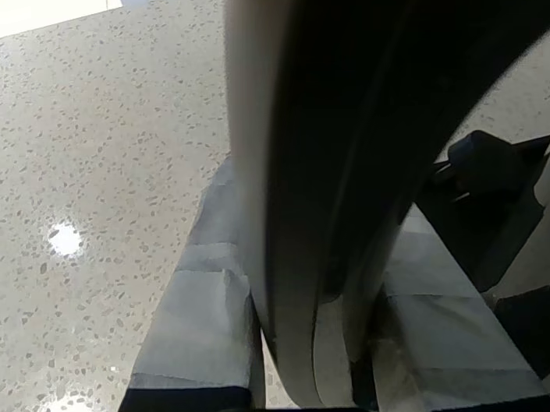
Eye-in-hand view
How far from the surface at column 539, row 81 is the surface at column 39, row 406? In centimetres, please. Best guess: 34.8 centimetres.
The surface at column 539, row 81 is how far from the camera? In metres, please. It's roughly 0.332 metres from the lens.
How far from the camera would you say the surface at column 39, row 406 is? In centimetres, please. Close to 23.9 centimetres.
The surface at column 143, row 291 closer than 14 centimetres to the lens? nope
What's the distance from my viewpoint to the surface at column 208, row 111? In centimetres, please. 33.1 centimetres, roughly.
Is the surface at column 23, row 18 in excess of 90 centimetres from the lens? yep
